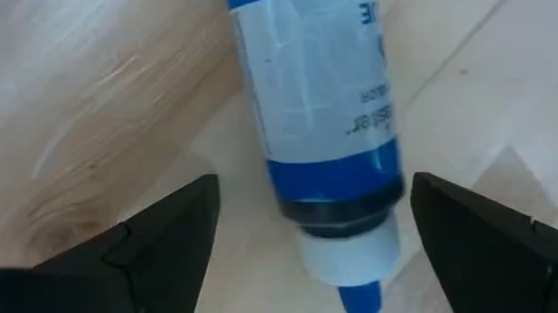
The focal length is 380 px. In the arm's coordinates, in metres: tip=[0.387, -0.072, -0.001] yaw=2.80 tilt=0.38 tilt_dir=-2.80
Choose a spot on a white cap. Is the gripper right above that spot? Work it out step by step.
White cap: pixel (350, 261)
Spot straight below the gripper: (320, 188)
Offset right in the image ≈ 0.001 m
Offset up in the image ≈ -0.014 m
Image right, in the arm's axes = (cos(yaw), sin(yaw)) = (cos(2.80), sin(2.80)) = (-0.942, 0.335)
Image up, in the arm's axes = (-sin(yaw), cos(yaw)) = (-0.335, -0.942)
Move = offset right × image right + offset up × image up = 0.001 × (-0.942, 0.335) + (-0.014) × (-0.335, -0.942) = (0.004, 0.014) m
Target = tip + move = (0.387, -0.072) + (0.004, 0.014) = (0.391, -0.058) m
Length of the move = √(0.004² + 0.014²) = 0.015 m
Lined up (within 0.02 m)? 0.015 < 0.02, so yes
